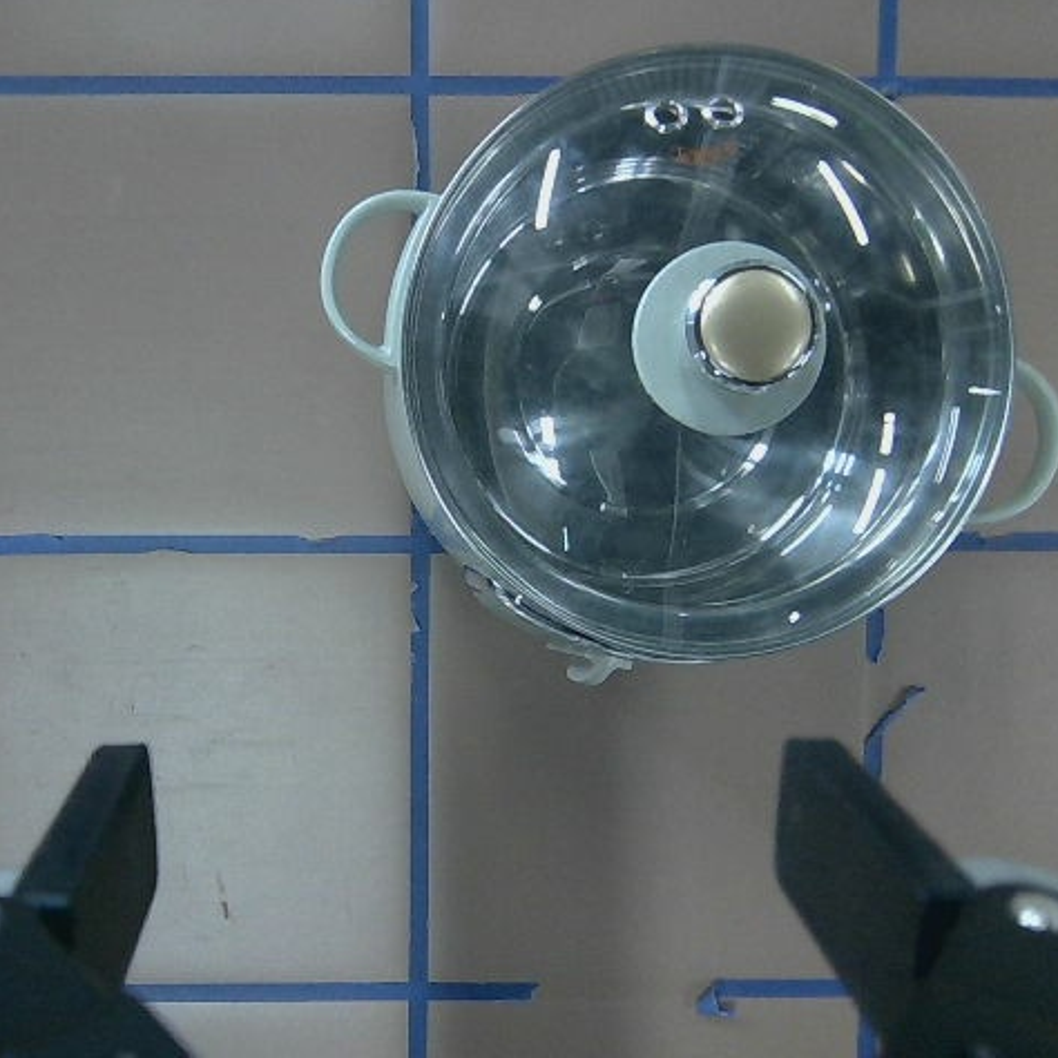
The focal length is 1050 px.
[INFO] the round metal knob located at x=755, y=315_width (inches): 1.5
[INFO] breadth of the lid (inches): 9.3
